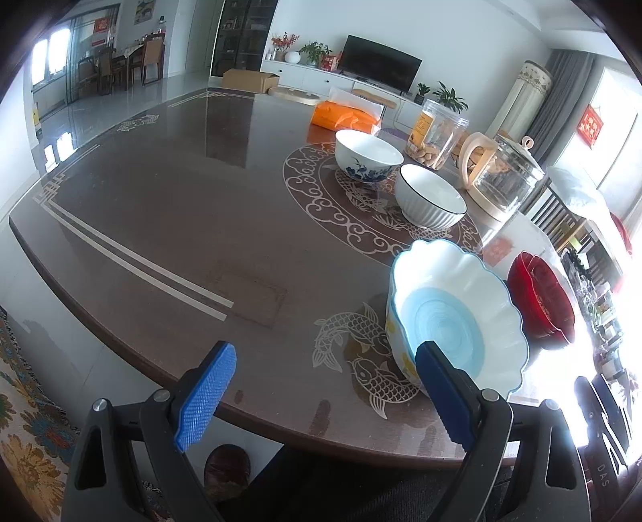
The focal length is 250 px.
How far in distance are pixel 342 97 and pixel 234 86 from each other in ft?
8.72

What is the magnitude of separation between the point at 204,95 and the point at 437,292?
752 millimetres

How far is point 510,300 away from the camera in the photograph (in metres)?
0.22

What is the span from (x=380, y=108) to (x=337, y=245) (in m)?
0.36

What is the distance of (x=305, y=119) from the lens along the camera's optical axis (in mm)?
490

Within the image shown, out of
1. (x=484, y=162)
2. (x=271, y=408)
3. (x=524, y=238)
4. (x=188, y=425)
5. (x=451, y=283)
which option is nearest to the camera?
(x=188, y=425)

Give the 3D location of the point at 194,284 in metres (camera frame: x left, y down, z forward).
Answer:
(0.113, 0.007, 0.194)

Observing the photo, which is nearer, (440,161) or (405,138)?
(440,161)

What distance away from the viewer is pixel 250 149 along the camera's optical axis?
1.142ft

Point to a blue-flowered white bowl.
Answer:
(367, 155)

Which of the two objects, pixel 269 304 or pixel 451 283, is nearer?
pixel 269 304

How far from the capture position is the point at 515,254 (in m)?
0.41

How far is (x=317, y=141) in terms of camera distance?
424mm

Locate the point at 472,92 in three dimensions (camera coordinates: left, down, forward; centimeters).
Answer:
(-165.7, -205.8, 181.3)

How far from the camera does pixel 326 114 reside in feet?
1.48

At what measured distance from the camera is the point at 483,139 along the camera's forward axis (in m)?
0.40

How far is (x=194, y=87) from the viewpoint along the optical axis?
209.3cm

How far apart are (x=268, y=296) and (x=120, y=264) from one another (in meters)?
0.15
